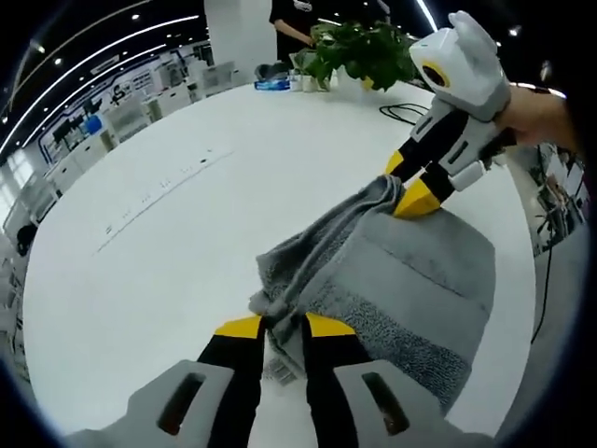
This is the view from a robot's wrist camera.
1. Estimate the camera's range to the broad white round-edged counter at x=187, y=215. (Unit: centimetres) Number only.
22.2
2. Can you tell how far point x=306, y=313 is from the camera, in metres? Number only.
0.117
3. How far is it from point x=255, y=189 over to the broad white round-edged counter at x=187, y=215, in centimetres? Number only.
9.2
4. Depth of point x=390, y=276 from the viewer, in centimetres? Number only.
12.6
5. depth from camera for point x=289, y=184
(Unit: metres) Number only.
0.245
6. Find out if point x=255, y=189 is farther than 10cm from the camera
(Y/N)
Y
